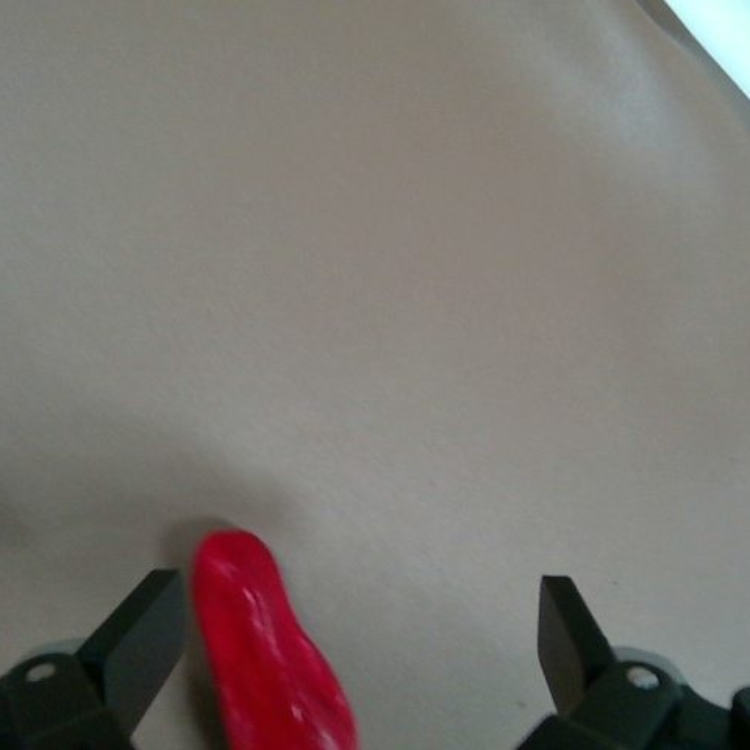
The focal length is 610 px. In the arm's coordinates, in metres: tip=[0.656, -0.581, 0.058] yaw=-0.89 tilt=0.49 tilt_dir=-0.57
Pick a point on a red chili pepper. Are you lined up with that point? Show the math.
Red chili pepper: pixel (282, 699)
Where the gripper would land: (296, 563)
Offset right in the picture ≈ -0.014 m
Offset up in the picture ≈ -0.032 m
Picture right, in the arm's axes = (cos(yaw), sin(yaw)) = (cos(-0.89), sin(-0.89)) = (0.629, -0.777)
Picture up, in the arm's axes = (-sin(yaw), cos(yaw)) = (0.777, 0.629)
Move = offset right × picture right + offset up × picture up = -0.014 × (0.629, -0.777) + (-0.032) × (0.777, 0.629) = (-0.034, -0.009) m
Target = tip + move = (0.656, -0.581) + (-0.034, -0.009) = (0.622, -0.590) m
Length of the move = √((-0.034)² + (-0.009)²) = 0.035 m
Lined up (within 0.02 m)? 0.035 ≥ 0.02, so no
